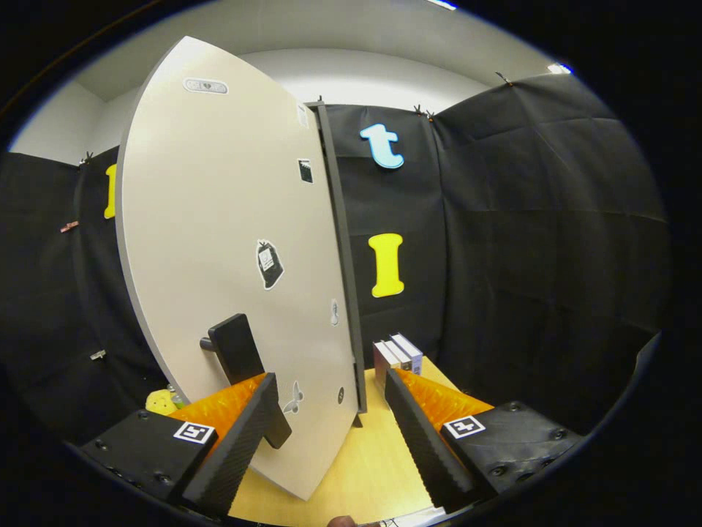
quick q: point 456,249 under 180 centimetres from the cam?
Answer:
yes
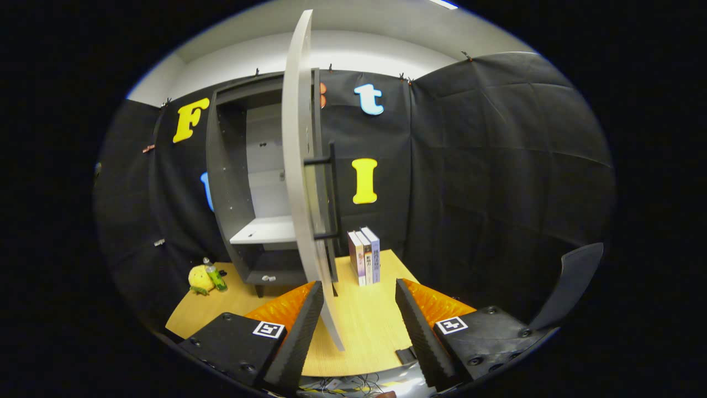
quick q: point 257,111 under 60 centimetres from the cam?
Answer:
yes
